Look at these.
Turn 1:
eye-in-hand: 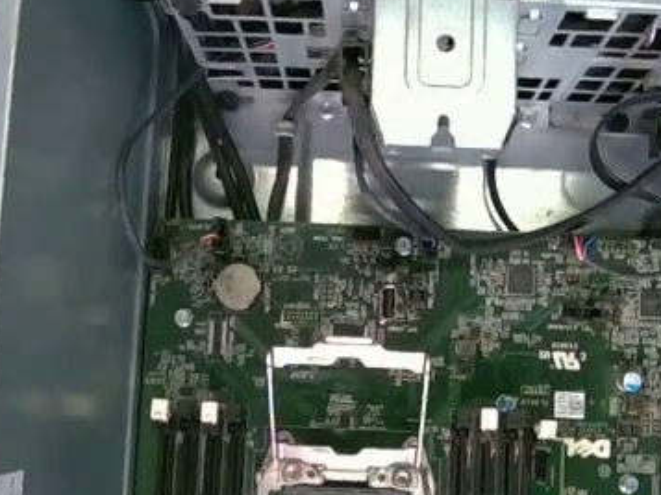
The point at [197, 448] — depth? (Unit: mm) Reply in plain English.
That's 308 mm.
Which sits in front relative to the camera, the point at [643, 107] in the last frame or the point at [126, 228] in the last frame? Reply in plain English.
I'd say the point at [126, 228] in the last frame.
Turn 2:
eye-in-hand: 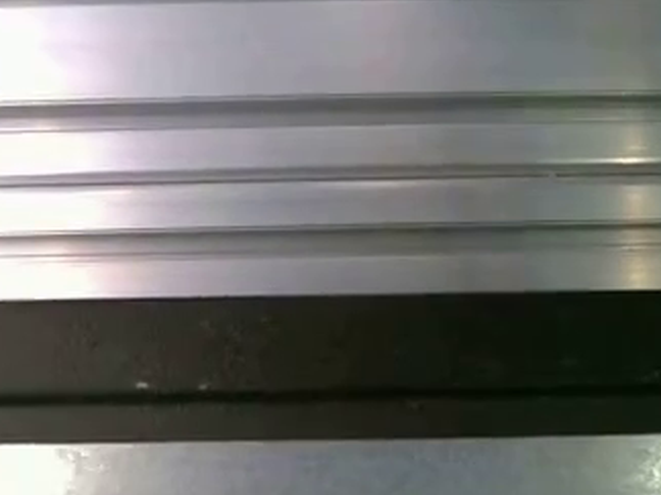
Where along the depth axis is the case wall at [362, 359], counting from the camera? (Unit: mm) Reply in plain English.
That's 65 mm.
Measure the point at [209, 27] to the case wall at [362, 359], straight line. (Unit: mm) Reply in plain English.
My estimate is 209 mm.
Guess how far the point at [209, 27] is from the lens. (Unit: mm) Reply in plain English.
The point at [209, 27] sits about 256 mm away.
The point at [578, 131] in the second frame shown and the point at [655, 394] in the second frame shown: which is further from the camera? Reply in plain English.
The point at [578, 131] in the second frame shown.
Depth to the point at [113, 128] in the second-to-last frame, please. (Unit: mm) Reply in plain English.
Roughly 286 mm.
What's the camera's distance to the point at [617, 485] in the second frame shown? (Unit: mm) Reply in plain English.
Approximately 64 mm.
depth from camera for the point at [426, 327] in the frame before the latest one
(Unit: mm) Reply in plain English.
The point at [426, 327] in the frame before the latest one sits about 316 mm away.
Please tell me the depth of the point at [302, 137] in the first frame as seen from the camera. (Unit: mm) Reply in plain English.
Roughly 351 mm from the viewpoint.
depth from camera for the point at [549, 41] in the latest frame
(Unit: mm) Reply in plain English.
Its depth is about 254 mm.
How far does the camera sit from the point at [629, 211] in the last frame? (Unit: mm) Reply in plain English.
249 mm or so.
